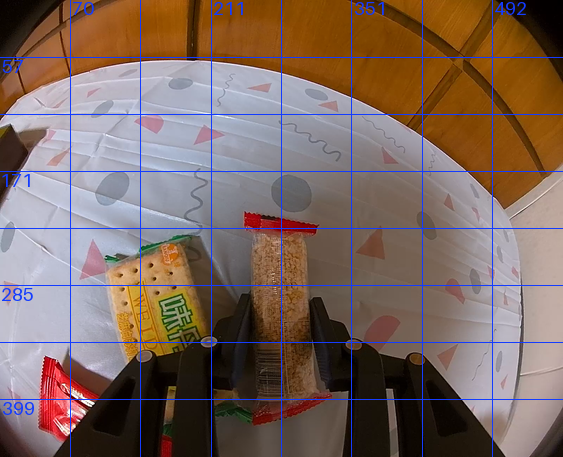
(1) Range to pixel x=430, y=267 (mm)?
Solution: 158
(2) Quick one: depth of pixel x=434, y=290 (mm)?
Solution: 150
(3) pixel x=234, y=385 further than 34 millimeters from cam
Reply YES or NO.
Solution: YES
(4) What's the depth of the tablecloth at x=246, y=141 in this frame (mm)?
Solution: 161
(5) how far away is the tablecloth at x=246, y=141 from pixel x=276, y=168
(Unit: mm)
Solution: 37
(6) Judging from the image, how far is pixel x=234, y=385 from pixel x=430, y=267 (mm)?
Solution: 180
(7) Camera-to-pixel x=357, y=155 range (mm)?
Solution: 186
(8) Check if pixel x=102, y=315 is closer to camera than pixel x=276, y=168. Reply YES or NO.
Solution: YES
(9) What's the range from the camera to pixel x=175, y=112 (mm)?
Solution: 159
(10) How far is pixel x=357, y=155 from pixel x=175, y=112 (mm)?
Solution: 180
